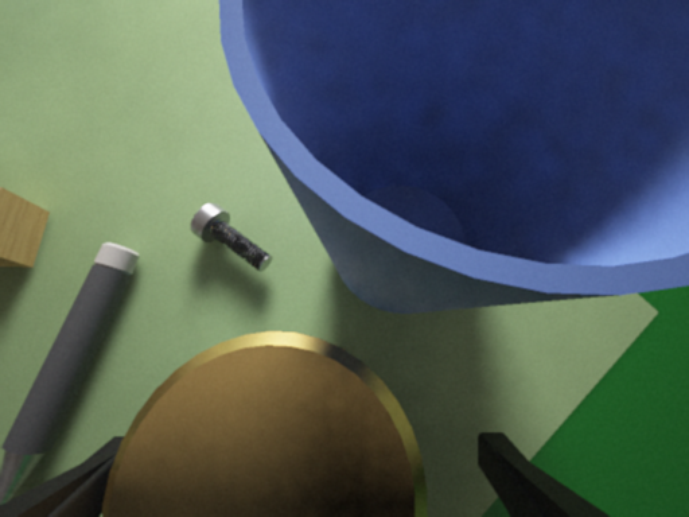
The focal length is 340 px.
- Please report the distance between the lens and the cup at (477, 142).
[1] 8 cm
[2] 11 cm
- 2
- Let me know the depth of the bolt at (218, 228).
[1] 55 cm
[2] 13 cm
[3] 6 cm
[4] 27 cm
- 2
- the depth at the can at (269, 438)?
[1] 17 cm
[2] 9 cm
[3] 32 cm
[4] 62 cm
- 2
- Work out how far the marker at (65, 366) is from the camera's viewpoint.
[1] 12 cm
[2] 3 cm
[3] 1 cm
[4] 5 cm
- 1
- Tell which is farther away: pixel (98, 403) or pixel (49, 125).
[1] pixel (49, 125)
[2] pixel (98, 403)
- 1
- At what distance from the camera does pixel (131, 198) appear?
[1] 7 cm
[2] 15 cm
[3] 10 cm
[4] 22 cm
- 2
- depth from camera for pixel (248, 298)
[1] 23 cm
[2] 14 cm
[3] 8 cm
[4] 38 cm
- 2
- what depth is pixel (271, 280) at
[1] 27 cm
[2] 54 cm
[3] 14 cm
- 3
